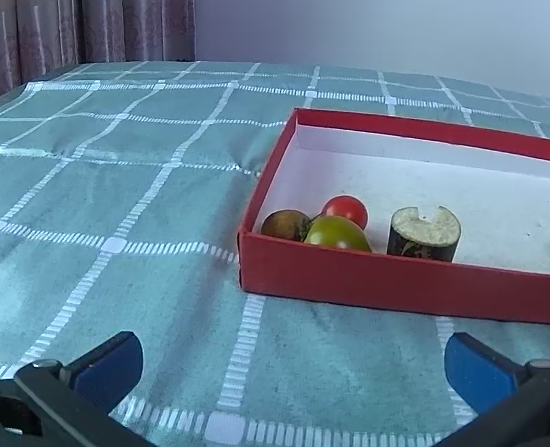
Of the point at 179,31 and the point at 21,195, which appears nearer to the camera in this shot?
the point at 21,195

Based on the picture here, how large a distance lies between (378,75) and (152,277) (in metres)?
0.510

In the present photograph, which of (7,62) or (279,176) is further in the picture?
(7,62)

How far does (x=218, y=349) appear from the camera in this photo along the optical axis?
7.44 inches

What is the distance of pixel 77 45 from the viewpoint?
91.2 cm

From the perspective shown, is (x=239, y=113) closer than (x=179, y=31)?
Yes

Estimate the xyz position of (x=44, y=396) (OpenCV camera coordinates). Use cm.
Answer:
(-4.7, 3.5, 8.1)

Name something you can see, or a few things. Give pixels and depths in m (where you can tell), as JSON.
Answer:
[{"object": "red tomato", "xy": [345, 209]}, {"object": "checked cloth", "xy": [61, 217], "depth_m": 0.276}]

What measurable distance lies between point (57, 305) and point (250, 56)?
1.185m

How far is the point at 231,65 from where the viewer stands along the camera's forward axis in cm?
65.5

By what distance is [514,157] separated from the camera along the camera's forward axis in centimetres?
34.1

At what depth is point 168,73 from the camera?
0.611m

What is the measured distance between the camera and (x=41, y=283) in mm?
219

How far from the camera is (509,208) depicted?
0.298 metres

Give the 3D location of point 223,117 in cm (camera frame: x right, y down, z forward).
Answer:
(-5.1, -10.2, 43.7)

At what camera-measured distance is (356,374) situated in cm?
17.9

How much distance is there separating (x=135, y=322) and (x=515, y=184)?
293mm
